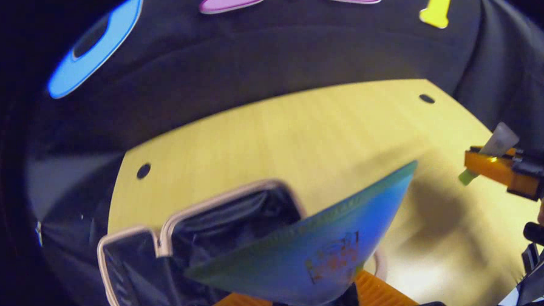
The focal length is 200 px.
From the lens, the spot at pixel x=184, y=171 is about 0.38 m away.
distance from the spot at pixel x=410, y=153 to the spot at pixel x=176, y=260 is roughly 0.48 m
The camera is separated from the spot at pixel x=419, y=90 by 0.49 m.
